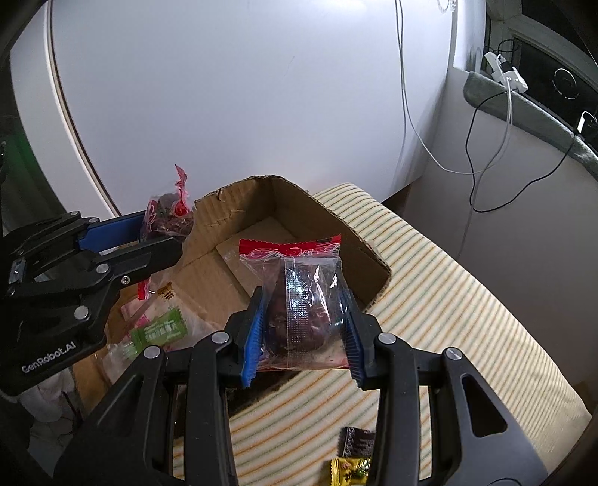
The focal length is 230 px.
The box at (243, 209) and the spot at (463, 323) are 26 centimeters apart.
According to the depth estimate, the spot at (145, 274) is 10 centimeters from the camera.
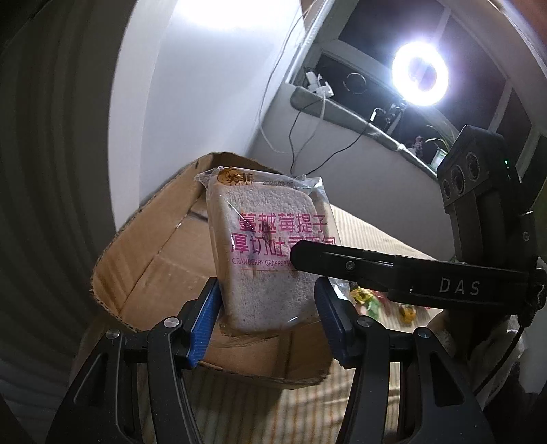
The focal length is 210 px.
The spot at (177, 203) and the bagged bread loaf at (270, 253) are 14 centimeters apart.
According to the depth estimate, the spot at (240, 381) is 14 centimeters from the camera.
